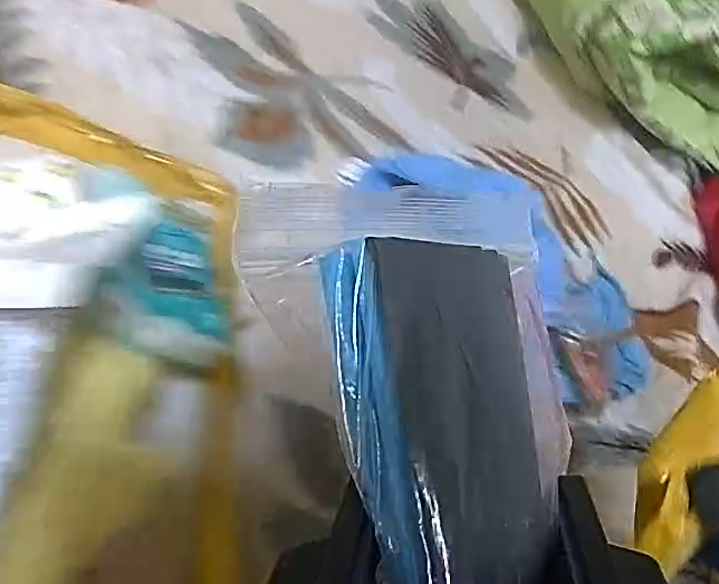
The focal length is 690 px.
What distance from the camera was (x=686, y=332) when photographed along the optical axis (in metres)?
0.438

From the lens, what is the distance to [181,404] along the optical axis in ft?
0.673

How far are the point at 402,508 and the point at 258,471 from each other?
164 mm

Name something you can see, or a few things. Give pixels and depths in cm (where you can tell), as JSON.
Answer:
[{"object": "blue wrapper", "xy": [585, 295], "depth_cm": 37.0}, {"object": "clear plastic pouch", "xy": [440, 429]}, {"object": "fleecy cream blanket", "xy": [272, 38], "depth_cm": 41.8}]

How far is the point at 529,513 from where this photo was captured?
103 mm

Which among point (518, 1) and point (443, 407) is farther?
point (518, 1)

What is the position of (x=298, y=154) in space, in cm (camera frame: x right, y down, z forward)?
(-3.3, -7.2, 36.0)

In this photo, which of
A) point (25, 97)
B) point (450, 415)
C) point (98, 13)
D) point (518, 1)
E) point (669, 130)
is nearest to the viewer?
point (450, 415)

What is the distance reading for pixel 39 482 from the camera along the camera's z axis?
160 mm

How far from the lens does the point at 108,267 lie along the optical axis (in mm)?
206

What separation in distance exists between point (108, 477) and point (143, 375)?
0.113 feet

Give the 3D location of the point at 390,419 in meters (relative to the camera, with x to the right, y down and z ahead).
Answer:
(0.004, 0.019, 0.100)

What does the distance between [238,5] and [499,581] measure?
0.411 metres

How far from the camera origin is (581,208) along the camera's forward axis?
1.568ft

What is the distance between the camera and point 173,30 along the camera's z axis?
367 millimetres

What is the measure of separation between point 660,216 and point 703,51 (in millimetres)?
148

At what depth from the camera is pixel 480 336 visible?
11.3cm

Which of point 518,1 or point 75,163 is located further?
point 518,1
